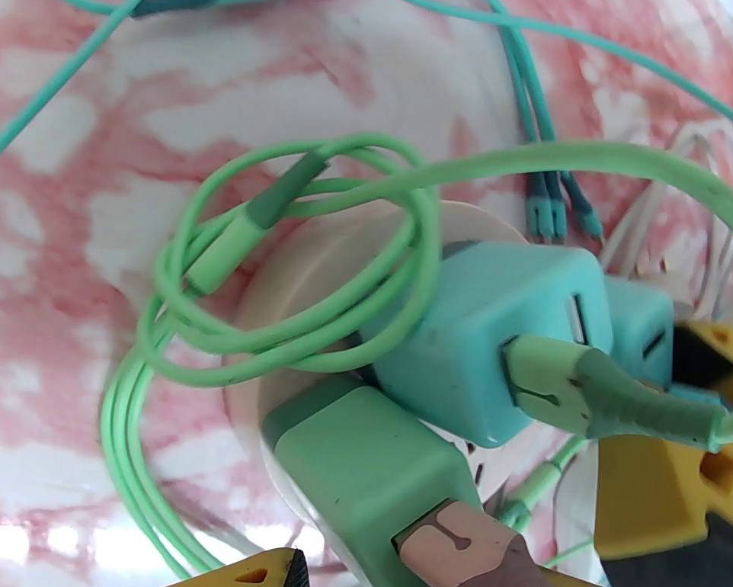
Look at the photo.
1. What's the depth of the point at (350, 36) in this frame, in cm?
It's roughly 14.0 cm from the lens.
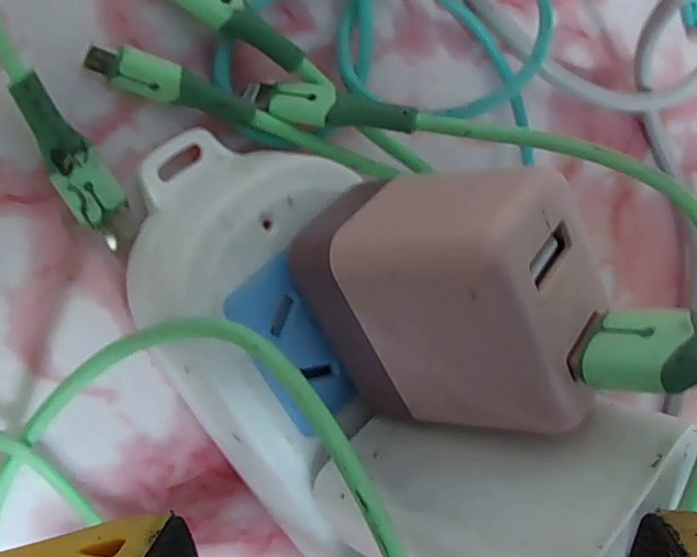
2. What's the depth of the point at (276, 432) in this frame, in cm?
It's roughly 13.9 cm from the lens.
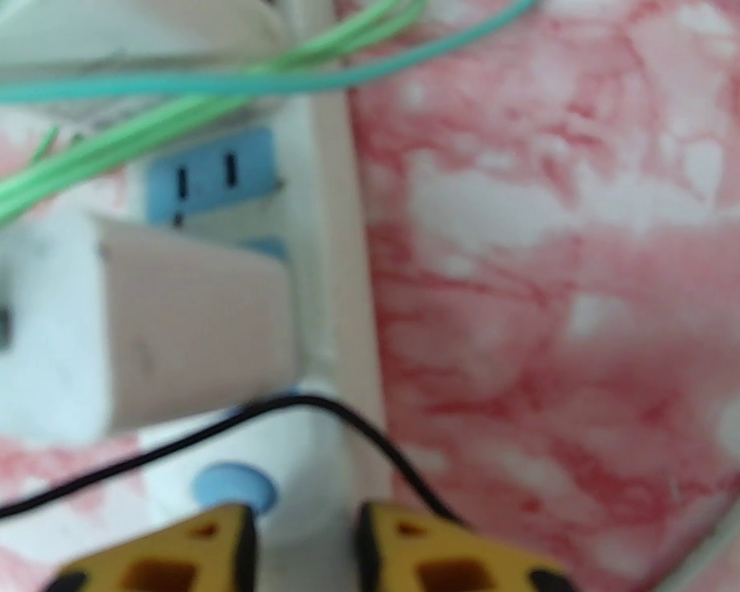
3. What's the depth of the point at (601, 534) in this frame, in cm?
It's roughly 10.5 cm from the lens.
